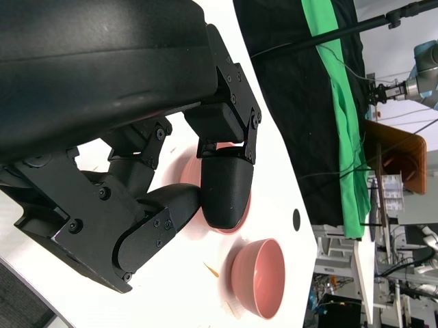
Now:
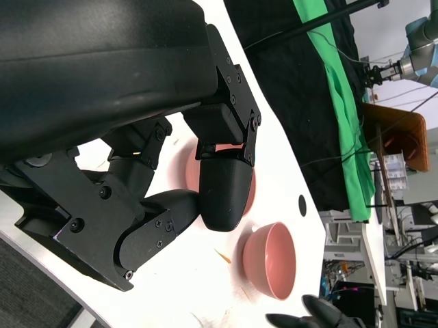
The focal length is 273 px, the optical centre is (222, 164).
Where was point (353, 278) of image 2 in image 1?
[341, 292]
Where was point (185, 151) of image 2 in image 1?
[181, 160]
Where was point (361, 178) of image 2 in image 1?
[357, 195]
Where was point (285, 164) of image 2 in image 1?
[282, 177]
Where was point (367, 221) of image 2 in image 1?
[360, 239]
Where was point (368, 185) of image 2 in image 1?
[364, 203]
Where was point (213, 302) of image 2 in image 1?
[197, 316]
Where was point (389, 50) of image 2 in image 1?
[396, 69]
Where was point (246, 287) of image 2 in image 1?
[232, 302]
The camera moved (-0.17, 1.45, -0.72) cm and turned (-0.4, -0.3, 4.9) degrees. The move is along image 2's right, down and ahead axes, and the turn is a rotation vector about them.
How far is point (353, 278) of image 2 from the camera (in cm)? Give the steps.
In image 1: (341, 292)
Lens distortion: small
Without the rotation = (341, 292) rotated by (0.4, 0.3, -4.9) degrees = (353, 279)
Disparity in y = 279 − 278 = 1 px, too small to triangulate
Depth by eye ≈ 227.2 cm
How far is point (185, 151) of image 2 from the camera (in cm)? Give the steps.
In image 1: (181, 160)
Lens distortion: small
Without the rotation = (181, 160) rotated by (0.4, 0.3, -4.9) degrees = (182, 162)
Disparity in y = 162 − 151 = 11 px
Pixels from centre = 162 − 164 = -2 px
Depth = (focal length × move down − pixels from centre × move ahead) / disparity = (273 × 1.45 − (-2) × (-0.72)) / 11 = (395.85 − 1.44) / 11 = 394.41 / 11 = 35.9 cm
